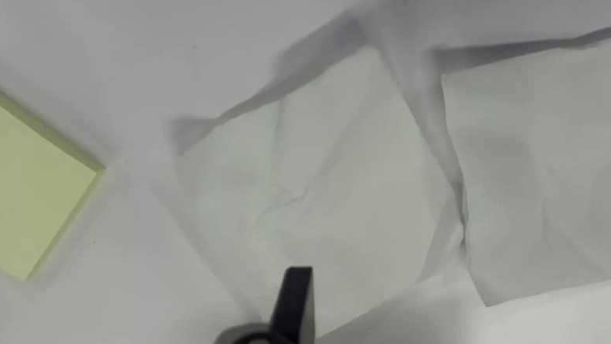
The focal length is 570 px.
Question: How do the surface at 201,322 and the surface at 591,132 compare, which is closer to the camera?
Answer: the surface at 591,132

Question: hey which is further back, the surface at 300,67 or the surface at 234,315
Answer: the surface at 234,315

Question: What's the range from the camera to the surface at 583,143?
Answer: approx. 27.0 centimetres

